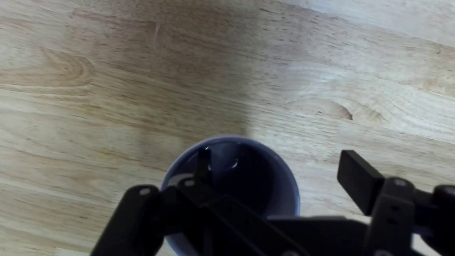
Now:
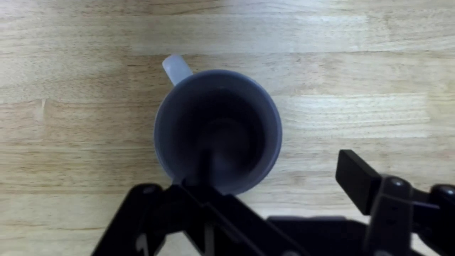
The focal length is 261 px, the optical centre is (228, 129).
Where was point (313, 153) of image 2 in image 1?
[421, 151]
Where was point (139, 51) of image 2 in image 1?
out of view
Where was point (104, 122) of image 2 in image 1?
[221, 67]
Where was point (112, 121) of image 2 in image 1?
[230, 69]
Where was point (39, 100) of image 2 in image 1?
[153, 23]
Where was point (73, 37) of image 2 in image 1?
out of view
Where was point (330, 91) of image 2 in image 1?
out of view
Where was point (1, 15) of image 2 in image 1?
out of view
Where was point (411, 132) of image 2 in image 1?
out of view
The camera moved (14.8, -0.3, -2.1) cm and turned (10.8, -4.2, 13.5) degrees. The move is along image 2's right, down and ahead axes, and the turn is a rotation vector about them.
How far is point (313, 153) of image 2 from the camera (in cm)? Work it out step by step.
Match in image 1: (421, 151)
Lens distortion: small
Without the rotation = (421, 151) rotated by (-10.8, 4.2, -13.5) degrees = (462, 152)
Disparity in x = 462 - 313 = 149 px
Pixels from centre = 462 - 228 = 234 px
Depth = (focal length × move right - pixels from centre × move ahead) / disparity = (261 × 14.8 - 234 × (-2.1)) / 149 = (3862.8 - (-491.4)) / 149 = 4354.2 / 149 = 29.2 cm
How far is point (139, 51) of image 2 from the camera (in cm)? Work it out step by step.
Match in image 1: out of view, so can't triangulate
Estimated depth ≈ 31.0 cm
